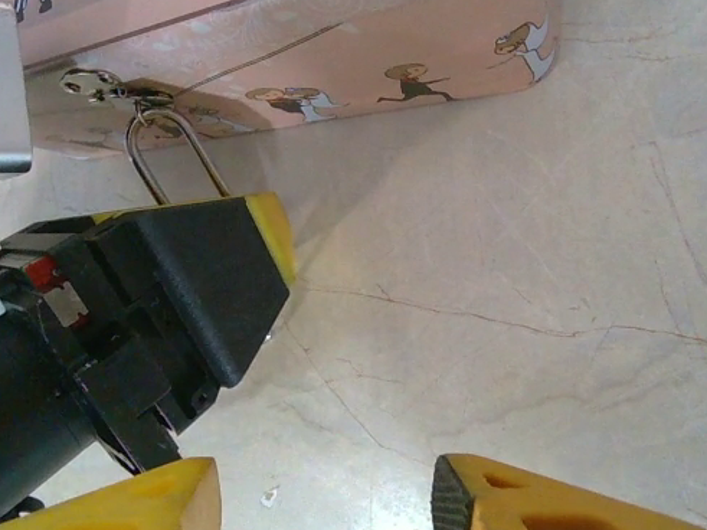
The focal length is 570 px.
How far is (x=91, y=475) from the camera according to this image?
268 mm

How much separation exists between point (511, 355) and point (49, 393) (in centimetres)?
13.3

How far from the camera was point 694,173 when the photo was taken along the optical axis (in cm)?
15.9

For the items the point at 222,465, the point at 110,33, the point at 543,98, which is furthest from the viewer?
the point at 222,465

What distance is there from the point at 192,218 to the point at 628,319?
128mm

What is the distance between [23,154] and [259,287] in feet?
0.25

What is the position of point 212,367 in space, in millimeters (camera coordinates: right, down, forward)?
(-43, 31, 168)

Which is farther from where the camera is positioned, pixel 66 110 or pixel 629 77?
pixel 66 110

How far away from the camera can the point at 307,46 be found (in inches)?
5.86

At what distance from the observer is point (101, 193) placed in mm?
277

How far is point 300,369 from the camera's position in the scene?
0.705 ft

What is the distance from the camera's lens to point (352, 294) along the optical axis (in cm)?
20.6

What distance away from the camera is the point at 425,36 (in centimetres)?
14.5

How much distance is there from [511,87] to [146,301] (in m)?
0.13

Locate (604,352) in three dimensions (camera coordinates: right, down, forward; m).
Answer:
(0.072, 0.025, 0.167)

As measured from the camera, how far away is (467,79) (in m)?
0.17

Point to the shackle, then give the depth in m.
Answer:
(174, 157), 0.253 m

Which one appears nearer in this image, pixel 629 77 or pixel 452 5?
pixel 452 5
